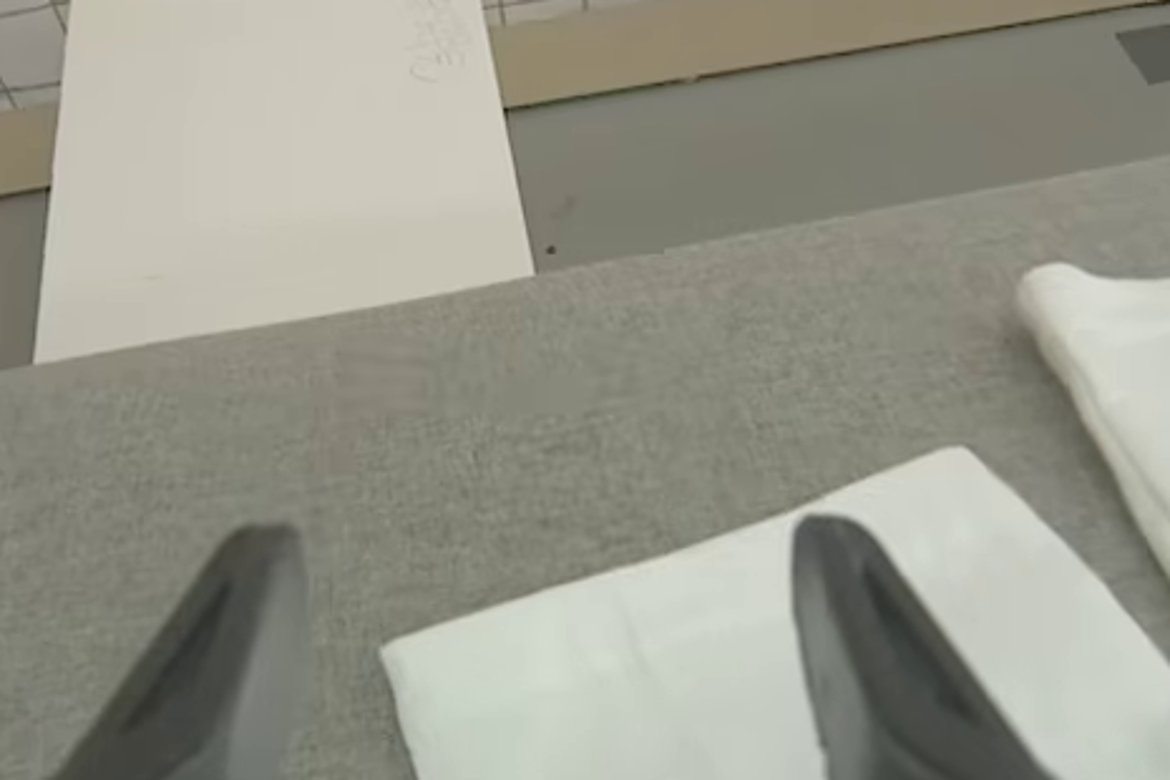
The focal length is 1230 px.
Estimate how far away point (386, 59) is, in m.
0.61
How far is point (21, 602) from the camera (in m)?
0.21
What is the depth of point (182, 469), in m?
0.23
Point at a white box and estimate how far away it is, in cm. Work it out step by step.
Pixel: (278, 142)
Endpoints: (51, 174), (499, 96)
Size in pixels = √((499 − 51)² + (174 − 96)²) = 455 px
True size ≈ 21.9 cm
Distance from the camera = focal length × true size / size in pixels = 1230 × 21.9 / 455 = 59.2 cm
